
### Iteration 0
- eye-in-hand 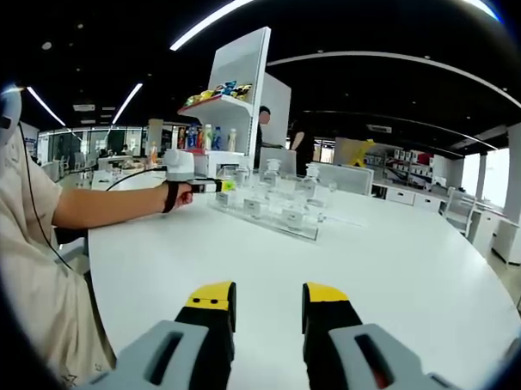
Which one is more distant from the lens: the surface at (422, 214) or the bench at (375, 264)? the surface at (422, 214)

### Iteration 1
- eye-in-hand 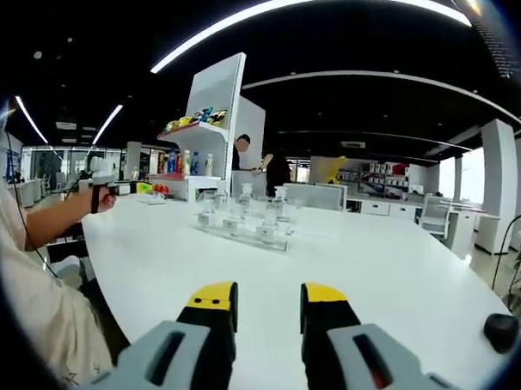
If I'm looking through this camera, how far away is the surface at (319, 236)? 0.579 m
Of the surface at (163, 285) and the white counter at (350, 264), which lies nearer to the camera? the surface at (163, 285)
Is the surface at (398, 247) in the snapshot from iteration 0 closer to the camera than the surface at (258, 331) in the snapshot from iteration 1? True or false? false
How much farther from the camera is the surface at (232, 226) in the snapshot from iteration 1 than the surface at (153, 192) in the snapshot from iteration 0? 0.135 m
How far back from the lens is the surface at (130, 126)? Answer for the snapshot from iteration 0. 5.006 m
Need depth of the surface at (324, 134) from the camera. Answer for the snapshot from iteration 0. 5.653 m
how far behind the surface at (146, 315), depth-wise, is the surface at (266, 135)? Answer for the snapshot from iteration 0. 3.197 m
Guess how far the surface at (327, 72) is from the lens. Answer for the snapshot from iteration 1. 2.265 m
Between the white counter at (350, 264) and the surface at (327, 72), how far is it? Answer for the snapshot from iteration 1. 2.978 m
